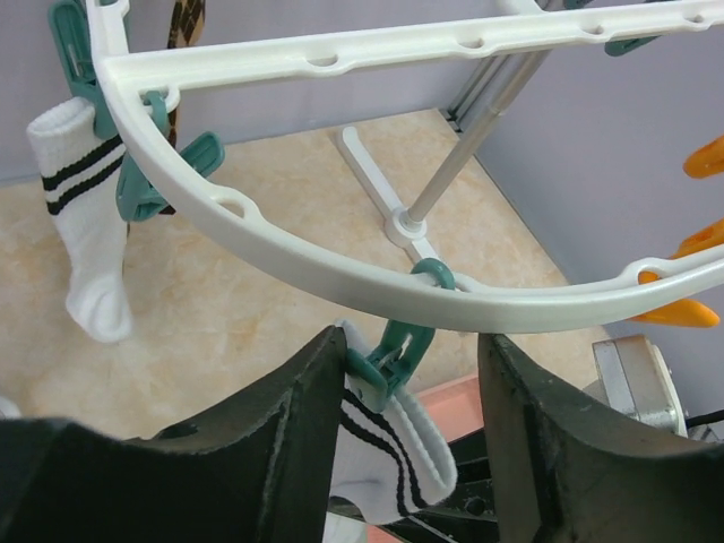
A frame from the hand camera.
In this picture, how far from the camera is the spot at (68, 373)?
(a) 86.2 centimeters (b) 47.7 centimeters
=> (b) 47.7 centimeters
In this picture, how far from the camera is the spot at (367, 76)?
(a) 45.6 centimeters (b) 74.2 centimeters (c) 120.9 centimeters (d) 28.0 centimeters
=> (b) 74.2 centimeters
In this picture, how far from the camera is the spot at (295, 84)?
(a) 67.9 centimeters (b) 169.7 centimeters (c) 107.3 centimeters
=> (a) 67.9 centimeters
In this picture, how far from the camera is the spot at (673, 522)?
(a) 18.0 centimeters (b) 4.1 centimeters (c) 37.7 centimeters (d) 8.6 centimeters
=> (b) 4.1 centimeters
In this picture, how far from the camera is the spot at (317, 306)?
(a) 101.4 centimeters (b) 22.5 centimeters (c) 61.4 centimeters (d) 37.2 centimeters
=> (c) 61.4 centimeters
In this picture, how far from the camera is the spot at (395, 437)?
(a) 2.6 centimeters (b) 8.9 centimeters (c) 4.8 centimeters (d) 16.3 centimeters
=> (d) 16.3 centimeters
